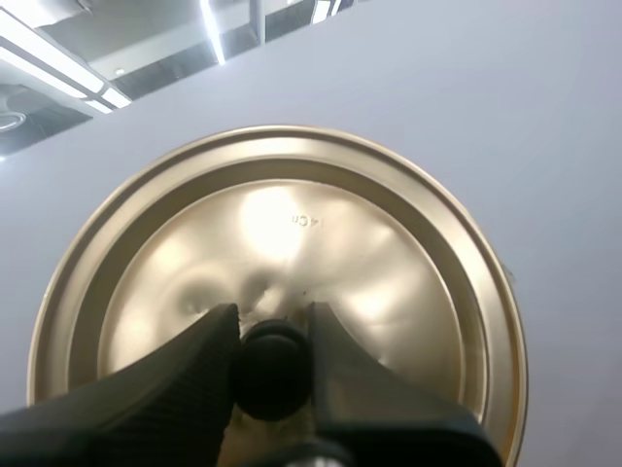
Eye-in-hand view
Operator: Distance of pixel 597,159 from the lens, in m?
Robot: 0.392 m.
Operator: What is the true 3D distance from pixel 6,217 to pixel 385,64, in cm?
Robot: 38.1 cm.
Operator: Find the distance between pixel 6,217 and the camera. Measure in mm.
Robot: 346 mm.
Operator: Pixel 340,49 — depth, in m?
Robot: 0.357 m.
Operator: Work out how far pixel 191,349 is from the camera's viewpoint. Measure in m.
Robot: 0.091 m.
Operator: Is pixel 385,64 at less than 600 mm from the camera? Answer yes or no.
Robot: Yes.
